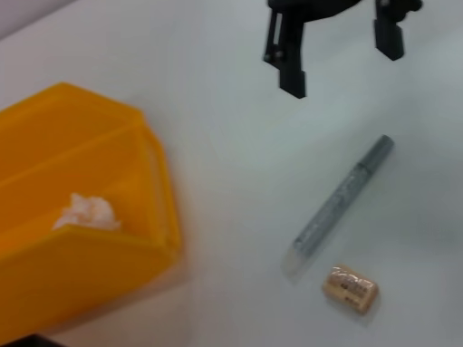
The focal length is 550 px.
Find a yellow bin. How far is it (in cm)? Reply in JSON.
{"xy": [65, 229], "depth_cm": 34.8}
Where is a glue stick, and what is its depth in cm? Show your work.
Location: (338, 201)
Endpoints: (284, 270), (391, 139)
Apparent size = sqrt((391 - 284)^2 + (270 - 139)^2) = 169 px
Real size ≈ 13.0 cm
Depth = focal length * real size / apparent size = 550 * 13.0 / 169 = 42.3 cm
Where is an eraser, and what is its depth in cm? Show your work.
Location: (349, 287)
Endpoints: (327, 276), (373, 301)
Apparent size = sqrt((373 - 327)^2 + (301 - 276)^2) = 52 px
Real size ≈ 3.5 cm
Depth = focal length * real size / apparent size = 550 * 3.5 / 52 = 37.0 cm
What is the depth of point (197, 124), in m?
0.532
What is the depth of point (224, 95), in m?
0.541
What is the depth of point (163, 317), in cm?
42.9
